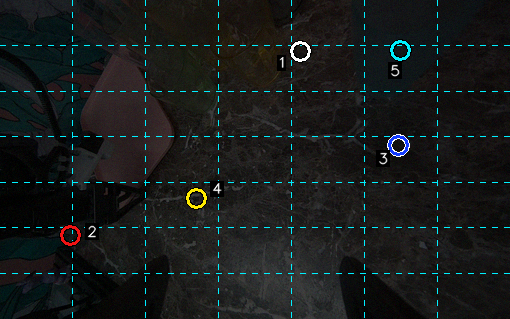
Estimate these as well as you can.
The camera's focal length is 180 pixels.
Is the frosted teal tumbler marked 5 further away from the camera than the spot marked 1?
No
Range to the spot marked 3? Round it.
Roughly 21 centimeters
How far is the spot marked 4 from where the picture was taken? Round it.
Roughly 33 centimeters
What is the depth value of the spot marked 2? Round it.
Roughly 53 centimeters
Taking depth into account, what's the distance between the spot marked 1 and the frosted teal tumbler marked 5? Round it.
Roughly 17 centimeters
